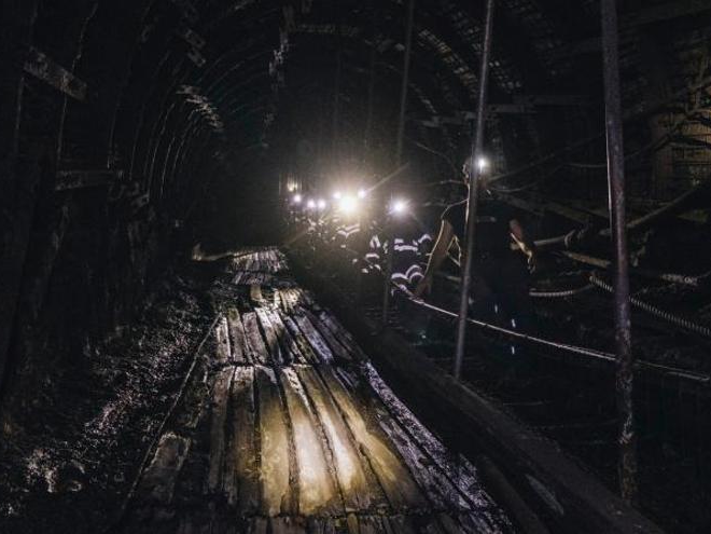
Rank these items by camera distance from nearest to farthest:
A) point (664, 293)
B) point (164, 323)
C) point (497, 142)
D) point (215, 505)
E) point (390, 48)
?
point (215, 505) < point (664, 293) < point (164, 323) < point (497, 142) < point (390, 48)

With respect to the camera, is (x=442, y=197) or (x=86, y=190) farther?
(x=442, y=197)

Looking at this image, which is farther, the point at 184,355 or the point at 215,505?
the point at 184,355

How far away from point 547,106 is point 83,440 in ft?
34.4

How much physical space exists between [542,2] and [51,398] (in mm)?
9676

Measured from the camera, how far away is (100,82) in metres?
5.32

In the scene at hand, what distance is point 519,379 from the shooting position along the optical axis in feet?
19.3

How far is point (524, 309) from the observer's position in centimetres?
645

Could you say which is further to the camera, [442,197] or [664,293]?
[442,197]

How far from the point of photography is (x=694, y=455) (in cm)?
412

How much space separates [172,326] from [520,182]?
824 cm

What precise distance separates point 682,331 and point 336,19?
461 inches

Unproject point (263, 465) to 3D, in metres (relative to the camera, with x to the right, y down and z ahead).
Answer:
(-0.64, 1.39, 3.76)

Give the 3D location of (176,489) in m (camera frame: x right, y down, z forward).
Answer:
(-1.12, 1.40, 3.42)

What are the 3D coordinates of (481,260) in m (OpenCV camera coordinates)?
(1.61, -0.08, 6.67)

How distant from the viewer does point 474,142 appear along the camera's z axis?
477cm

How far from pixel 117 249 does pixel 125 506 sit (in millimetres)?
4242

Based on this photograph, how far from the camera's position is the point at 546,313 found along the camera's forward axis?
7.63 meters

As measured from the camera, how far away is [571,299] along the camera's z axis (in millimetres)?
8099

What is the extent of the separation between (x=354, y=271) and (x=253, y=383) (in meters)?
7.70

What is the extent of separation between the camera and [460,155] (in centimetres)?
1564

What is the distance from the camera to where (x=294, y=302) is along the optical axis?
11119 mm

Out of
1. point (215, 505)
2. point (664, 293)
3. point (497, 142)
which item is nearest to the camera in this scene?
point (215, 505)
